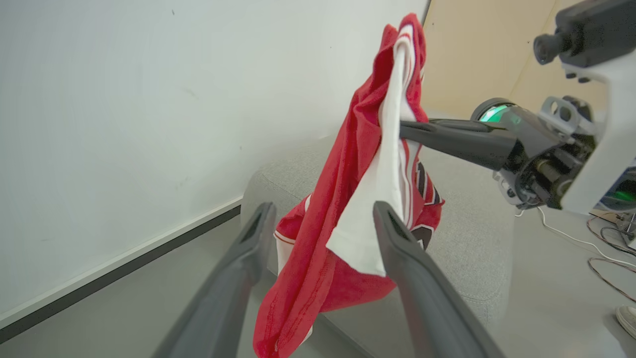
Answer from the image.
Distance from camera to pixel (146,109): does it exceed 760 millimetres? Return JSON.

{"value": false}

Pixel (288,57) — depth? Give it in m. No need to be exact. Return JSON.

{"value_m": 0.75}

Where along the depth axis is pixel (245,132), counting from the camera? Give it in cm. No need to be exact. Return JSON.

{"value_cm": 75}

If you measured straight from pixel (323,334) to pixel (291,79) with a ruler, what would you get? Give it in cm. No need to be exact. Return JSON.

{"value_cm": 76}

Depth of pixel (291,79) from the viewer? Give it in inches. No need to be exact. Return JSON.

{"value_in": 32}

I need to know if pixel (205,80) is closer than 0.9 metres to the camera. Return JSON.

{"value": true}

